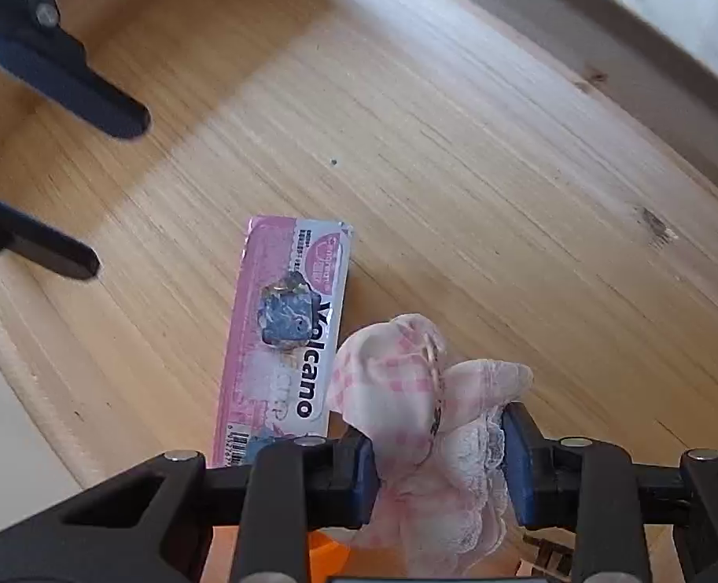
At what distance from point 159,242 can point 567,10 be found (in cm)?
21.8

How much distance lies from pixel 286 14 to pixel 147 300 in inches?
6.52

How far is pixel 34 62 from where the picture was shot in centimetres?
12.3

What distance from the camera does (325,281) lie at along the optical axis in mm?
227

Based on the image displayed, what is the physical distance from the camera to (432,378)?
12.3 centimetres

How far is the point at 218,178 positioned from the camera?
0.895 feet

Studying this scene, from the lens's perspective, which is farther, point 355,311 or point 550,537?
point 355,311

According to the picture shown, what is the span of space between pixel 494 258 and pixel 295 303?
0.284ft

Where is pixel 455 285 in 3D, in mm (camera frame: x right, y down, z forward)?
(41, -2, 245)

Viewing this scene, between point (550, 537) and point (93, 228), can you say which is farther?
point (93, 228)

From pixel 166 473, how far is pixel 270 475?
1.6cm

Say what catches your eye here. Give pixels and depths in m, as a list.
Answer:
- pink-and-white lacy cloth [432,454]: 0.120 m
- grey counter [707,5]: 0.083 m
- open wooden drawer [473,156]: 0.258 m

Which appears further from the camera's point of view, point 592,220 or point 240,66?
point 240,66

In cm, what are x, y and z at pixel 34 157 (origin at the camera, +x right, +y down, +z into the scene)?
(-18.7, -7.3, 29.0)

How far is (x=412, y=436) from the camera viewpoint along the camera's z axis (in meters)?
0.117

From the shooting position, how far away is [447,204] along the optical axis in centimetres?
25.4

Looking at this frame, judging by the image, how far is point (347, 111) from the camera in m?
0.272

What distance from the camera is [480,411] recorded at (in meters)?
0.121
